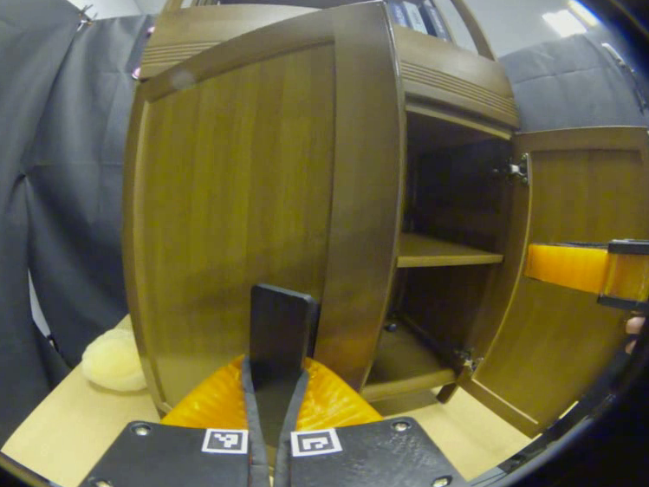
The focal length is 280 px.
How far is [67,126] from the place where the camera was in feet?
0.80

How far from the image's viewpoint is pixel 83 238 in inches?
12.01

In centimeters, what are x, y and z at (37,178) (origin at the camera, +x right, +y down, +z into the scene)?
(-42.9, -10.7, 23.7)

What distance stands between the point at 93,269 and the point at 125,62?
39.7cm

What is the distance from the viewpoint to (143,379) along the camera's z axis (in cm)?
13.2

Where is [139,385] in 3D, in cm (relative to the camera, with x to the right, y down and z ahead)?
(-11.6, 11.3, 13.2)

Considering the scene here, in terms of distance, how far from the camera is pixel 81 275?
312 millimetres

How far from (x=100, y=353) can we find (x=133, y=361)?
23 millimetres

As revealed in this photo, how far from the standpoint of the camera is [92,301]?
329 millimetres

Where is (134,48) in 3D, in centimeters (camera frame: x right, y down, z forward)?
(-29.2, -37.0, 26.2)

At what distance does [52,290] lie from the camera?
0.29m

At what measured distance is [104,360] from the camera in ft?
0.40

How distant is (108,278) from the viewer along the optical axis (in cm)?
34.0

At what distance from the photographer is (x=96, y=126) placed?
274 mm
